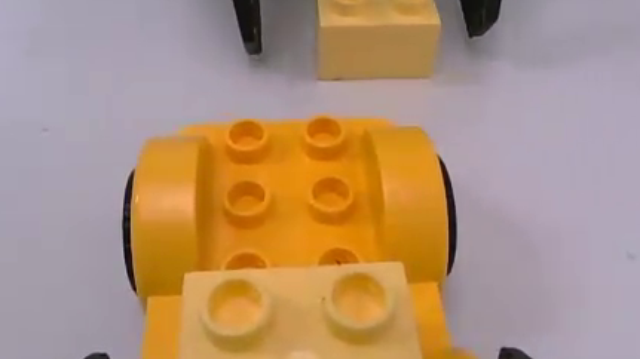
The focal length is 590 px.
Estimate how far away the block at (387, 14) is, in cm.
15.9
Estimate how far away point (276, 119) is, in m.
0.16
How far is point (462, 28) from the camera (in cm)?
18.2
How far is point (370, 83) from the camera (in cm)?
16.7
